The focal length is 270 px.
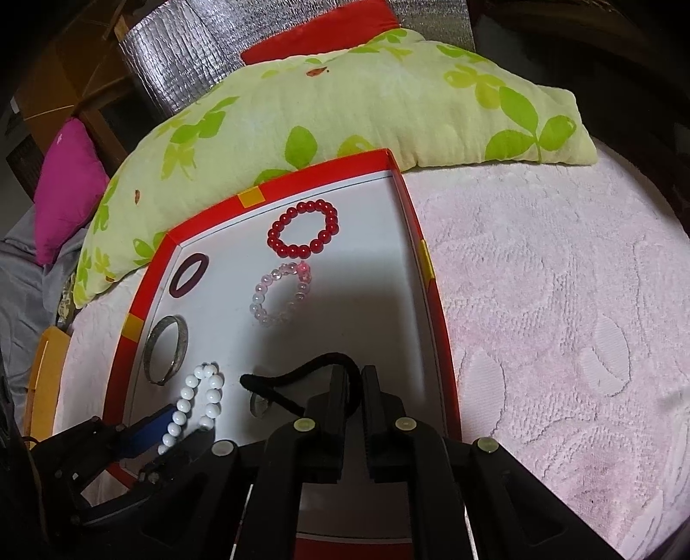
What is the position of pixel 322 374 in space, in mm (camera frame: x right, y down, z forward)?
(-15, 39, 141)

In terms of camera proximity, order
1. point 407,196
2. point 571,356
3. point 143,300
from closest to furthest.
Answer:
point 571,356 < point 407,196 < point 143,300

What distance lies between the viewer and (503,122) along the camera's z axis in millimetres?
162

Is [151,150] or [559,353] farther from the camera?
[151,150]

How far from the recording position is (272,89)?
0.619 ft

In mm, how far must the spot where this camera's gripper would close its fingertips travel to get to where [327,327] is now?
37

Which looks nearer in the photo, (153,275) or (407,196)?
(407,196)

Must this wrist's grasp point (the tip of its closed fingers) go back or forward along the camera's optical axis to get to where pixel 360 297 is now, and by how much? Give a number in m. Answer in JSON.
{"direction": "forward", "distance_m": 0.030}

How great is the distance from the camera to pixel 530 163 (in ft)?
0.650

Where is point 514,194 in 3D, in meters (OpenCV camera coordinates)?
(0.141, -0.093, 0.180)

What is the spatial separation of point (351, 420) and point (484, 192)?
0.656 ft

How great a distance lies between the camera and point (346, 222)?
0.641 feet

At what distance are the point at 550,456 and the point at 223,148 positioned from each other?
1.119 ft

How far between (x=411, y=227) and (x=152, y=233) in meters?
0.294

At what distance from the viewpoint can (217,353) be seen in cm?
16.9

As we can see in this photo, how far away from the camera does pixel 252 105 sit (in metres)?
0.192

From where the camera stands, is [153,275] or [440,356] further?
[153,275]

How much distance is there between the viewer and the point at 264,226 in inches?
8.83

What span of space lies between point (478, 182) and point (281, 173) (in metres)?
0.178

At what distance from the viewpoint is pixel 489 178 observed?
19.7 cm

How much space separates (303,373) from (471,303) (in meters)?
0.104

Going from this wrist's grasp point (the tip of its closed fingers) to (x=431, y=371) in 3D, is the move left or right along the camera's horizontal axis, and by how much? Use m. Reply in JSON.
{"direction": "right", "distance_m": 0.040}

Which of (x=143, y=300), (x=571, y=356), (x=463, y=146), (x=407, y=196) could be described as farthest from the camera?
(x=143, y=300)

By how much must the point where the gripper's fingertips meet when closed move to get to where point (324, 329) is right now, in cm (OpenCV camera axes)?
(-1.6, -2.1, 2.5)

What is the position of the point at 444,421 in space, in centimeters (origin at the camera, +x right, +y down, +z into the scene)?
(4.5, 5.5, 11.0)

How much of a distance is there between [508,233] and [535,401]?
0.117 metres

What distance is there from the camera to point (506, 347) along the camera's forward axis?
0.125m
